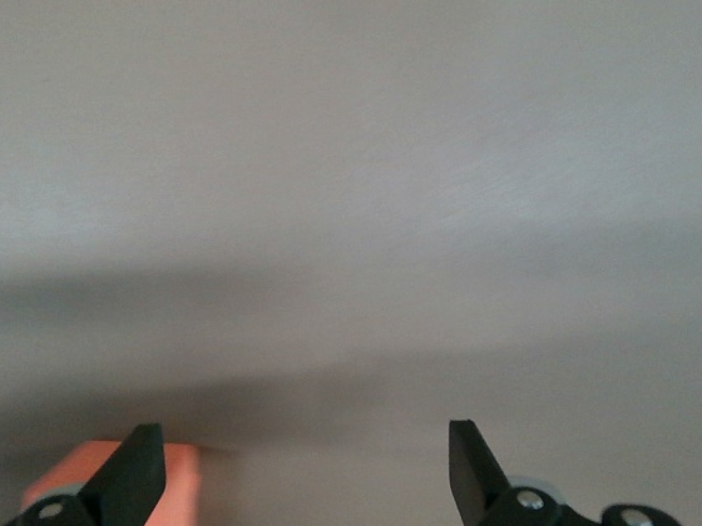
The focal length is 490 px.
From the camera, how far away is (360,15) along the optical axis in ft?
0.847

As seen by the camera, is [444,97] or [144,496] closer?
[144,496]

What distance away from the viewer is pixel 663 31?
10.64 inches

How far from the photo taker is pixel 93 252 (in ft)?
0.845

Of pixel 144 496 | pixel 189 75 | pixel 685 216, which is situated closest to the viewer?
pixel 144 496

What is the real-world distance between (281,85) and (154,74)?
68 mm

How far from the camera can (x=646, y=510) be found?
9.9 cm

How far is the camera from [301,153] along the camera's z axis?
26.0 cm

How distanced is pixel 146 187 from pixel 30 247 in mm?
71

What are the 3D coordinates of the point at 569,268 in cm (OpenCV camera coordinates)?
(12.1, 0.3, 27.1)

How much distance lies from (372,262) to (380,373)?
0.061 metres

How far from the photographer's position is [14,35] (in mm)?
248

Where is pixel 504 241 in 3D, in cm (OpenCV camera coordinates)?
(8.4, -1.2, 26.9)

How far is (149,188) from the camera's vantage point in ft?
0.844

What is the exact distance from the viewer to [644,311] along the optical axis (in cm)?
27.4

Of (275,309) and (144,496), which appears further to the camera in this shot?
(275,309)

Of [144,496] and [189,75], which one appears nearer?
[144,496]

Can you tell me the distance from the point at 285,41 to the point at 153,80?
7.4 cm

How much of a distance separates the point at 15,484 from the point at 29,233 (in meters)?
0.140

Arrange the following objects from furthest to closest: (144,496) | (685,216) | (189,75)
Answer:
(685,216) → (189,75) → (144,496)

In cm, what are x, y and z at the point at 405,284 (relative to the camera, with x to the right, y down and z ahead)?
(3.0, 1.2, 26.7)

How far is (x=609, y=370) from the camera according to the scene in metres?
0.273

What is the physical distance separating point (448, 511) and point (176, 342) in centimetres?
17.5
